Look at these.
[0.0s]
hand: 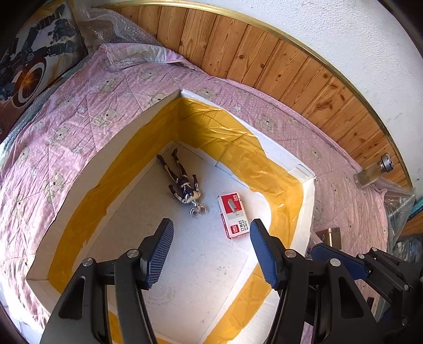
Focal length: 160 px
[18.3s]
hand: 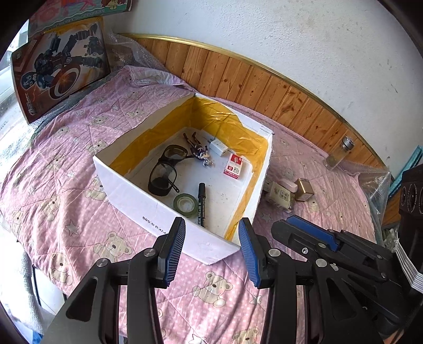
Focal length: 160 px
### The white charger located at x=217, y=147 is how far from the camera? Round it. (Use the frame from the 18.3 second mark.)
about 0.43 metres

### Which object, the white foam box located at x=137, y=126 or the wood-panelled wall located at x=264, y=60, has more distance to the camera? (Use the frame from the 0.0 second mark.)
the wood-panelled wall

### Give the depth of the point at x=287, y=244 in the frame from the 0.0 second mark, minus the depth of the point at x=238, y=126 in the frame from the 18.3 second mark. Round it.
-0.23 metres

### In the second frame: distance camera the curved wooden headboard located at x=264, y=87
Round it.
about 0.58 metres

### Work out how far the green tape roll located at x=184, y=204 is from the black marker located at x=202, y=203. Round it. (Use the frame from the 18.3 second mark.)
about 0.03 metres

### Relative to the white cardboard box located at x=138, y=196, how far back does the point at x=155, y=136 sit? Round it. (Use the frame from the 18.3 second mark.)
about 0.14 metres

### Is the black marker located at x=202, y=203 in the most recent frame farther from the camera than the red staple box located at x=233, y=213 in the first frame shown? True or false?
true

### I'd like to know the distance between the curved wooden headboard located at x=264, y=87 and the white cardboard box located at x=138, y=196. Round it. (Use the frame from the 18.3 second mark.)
about 0.65 metres

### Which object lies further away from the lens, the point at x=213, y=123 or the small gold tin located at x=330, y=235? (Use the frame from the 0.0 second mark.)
the small gold tin located at x=330, y=235

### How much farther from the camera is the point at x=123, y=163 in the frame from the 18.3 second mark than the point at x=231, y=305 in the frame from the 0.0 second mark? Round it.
0.08 metres

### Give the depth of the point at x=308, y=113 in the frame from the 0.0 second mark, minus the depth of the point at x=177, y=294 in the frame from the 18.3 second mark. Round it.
0.23 metres

